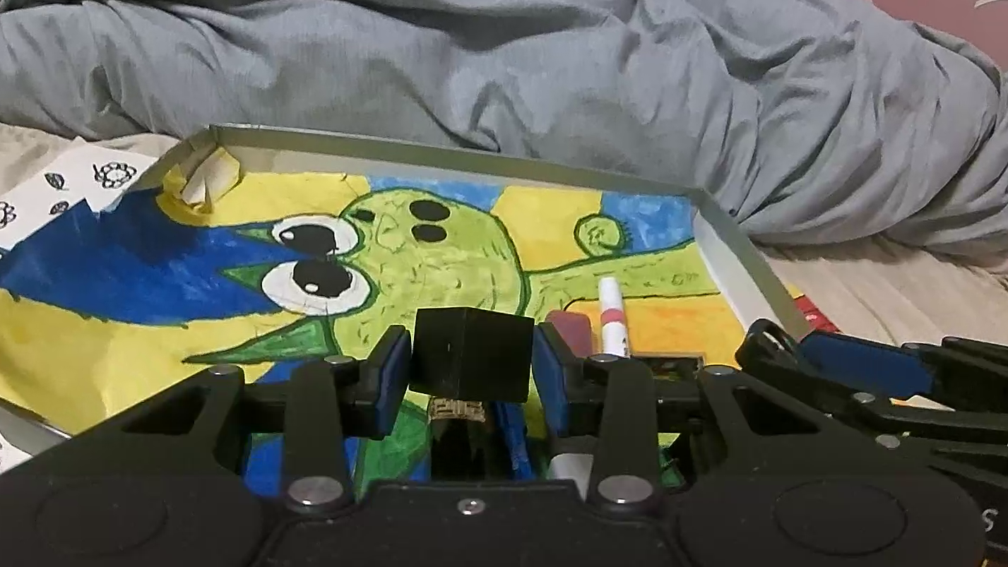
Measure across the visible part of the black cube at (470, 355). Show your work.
Real size ≈ 2.5 cm
Edge pixels: (467, 399), (475, 309)
Apparent size = √((475 - 467)² + (399 - 309)²) = 90 px
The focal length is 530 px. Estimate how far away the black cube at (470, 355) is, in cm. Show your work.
Depth = focal length × real size / apparent size = 530 × 2.5 / 90 = 14.7 cm
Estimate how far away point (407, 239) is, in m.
0.303
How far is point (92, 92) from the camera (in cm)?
34.4
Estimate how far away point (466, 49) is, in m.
0.372
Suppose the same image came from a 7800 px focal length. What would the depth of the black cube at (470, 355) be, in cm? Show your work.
Depth = focal length × real size / apparent size = 7800 × 2.5 / 90 = 216.7 cm
